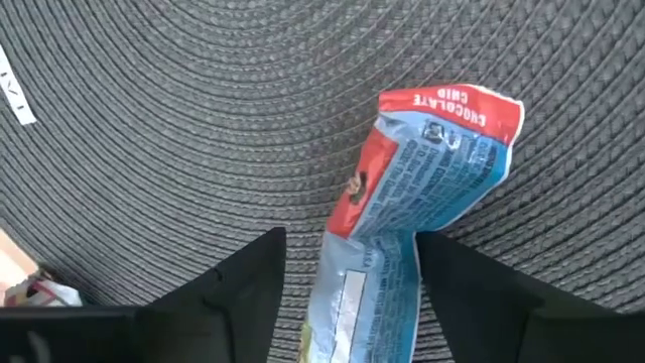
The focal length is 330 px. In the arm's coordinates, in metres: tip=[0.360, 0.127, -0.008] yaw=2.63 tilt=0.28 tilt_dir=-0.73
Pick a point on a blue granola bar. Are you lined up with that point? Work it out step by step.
Blue granola bar: at (404, 192)
Going straight down, the gripper lands at: (355, 238)
Offset right in the picture ≈ 0.015 m
Offset up in the picture ≈ 0.022 m
Picture right, in the arm's axes = (cos(yaw), sin(yaw)) = (cos(2.63), sin(2.63)) = (-0.872, 0.490)
Picture up, in the arm's axes = (-sin(yaw), cos(yaw)) = (-0.490, -0.872)
Move = offset right × picture right + offset up × picture up = 0.015 × (-0.872, 0.490) + 0.022 × (-0.490, -0.872) = (-0.024, -0.012) m
New position = tip + move = (0.360, 0.127) + (-0.024, -0.012) = (0.336, 0.115) m
Distance to move = √((-0.024)² + (-0.012)²) = 0.027 m
Lined up (within 0.02 m)? 0.027 ≥ 0.02, so no
